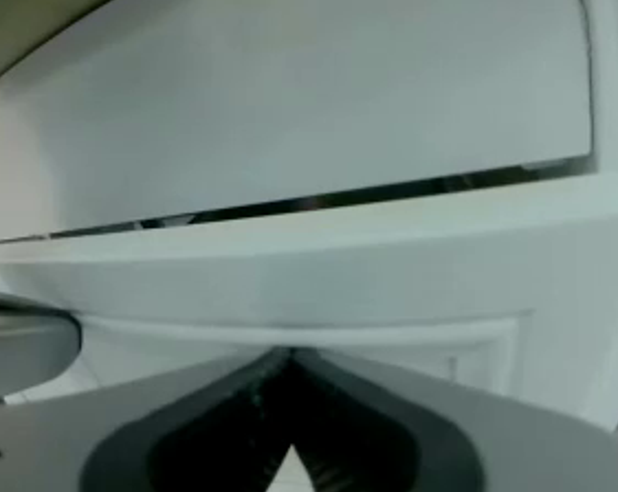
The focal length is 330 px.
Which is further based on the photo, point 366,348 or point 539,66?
point 366,348

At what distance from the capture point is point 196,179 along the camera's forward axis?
115 mm

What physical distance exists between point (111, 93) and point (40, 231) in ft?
0.336

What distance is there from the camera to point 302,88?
0.091 metres

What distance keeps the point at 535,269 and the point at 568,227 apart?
15 mm

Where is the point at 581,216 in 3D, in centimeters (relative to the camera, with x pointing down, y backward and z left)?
(-0.6, -7.3, -7.2)

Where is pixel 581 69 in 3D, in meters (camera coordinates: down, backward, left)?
(-0.047, -0.070, -0.078)

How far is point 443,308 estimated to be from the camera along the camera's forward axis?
9.6cm

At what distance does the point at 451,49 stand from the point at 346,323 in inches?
3.45

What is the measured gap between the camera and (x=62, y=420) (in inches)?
2.35

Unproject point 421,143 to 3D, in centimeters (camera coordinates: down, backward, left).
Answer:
(-3.0, -9.2, -3.4)

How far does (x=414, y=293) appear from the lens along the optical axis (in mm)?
96

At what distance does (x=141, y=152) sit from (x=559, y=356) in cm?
16.6

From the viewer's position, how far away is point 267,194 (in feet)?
0.368

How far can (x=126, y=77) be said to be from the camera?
100mm

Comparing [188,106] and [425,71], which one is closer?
[425,71]

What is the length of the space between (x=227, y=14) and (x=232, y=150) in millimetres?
44

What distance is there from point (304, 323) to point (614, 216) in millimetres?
96

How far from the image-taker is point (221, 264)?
4.20 inches

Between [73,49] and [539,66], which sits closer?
[539,66]

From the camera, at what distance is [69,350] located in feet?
0.387
